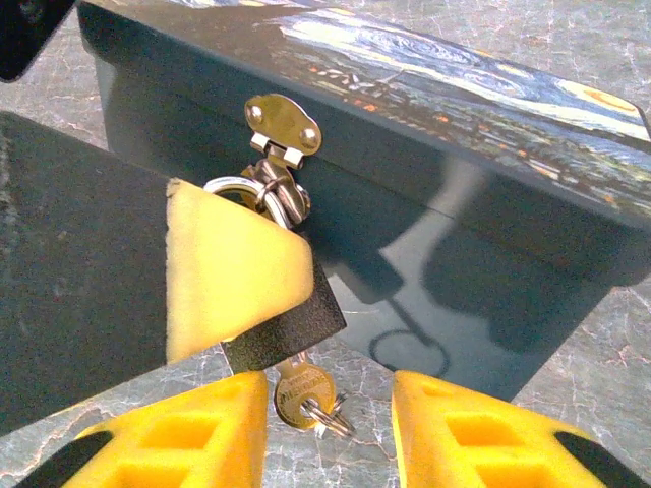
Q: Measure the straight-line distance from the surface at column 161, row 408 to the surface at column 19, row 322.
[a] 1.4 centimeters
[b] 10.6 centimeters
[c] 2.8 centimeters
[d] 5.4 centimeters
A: [c] 2.8 centimeters
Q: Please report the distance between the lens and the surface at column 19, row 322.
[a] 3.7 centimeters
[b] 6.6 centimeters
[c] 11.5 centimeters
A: [b] 6.6 centimeters
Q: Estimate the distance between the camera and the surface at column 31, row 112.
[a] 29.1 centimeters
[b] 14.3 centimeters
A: [a] 29.1 centimeters
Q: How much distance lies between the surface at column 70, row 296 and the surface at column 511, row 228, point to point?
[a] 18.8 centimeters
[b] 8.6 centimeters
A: [b] 8.6 centimeters
